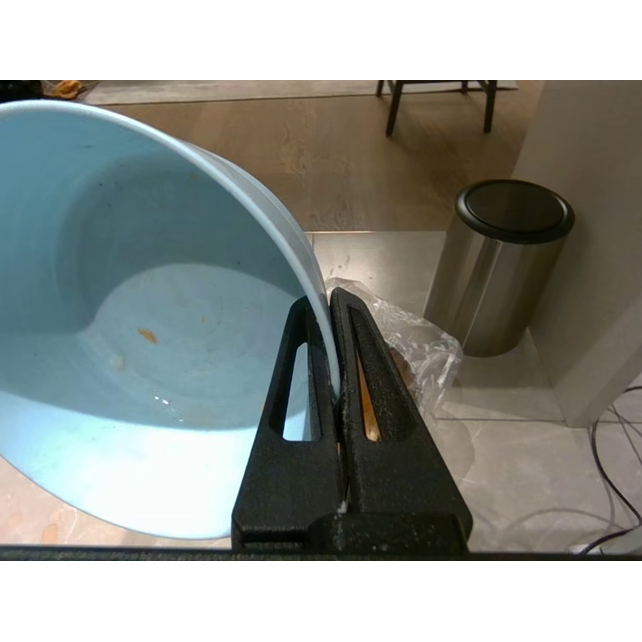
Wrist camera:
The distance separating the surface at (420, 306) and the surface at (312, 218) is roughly 0.48 meters.
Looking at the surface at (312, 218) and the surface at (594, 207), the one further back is the surface at (312, 218).
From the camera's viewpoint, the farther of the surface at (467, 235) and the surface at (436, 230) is the surface at (436, 230).
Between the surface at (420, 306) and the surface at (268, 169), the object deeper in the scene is the surface at (268, 169).
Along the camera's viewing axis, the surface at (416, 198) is 1.42 meters out.
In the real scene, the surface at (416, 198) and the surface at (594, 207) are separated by 0.70 meters, point to point.
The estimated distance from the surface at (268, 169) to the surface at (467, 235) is 0.97 meters.
